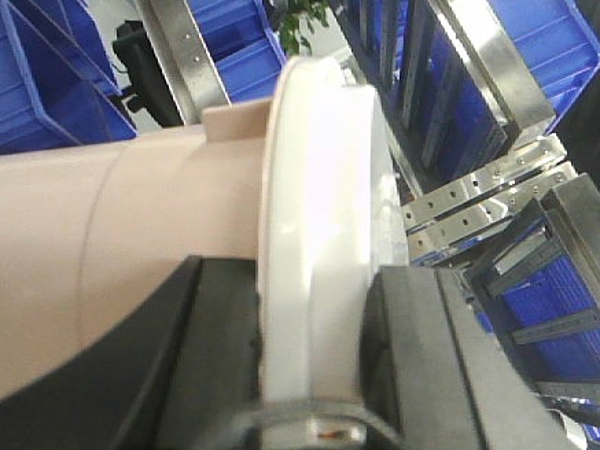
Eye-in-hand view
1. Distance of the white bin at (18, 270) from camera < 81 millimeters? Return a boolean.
false
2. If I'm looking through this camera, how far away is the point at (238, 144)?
151 millimeters
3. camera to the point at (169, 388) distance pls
83 millimeters
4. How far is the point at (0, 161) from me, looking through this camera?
177 millimeters
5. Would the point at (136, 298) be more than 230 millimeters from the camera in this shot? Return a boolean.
false
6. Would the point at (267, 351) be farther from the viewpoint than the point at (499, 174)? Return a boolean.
false
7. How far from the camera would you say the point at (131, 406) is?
73 millimeters
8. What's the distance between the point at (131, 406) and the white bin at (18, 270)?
77 millimeters
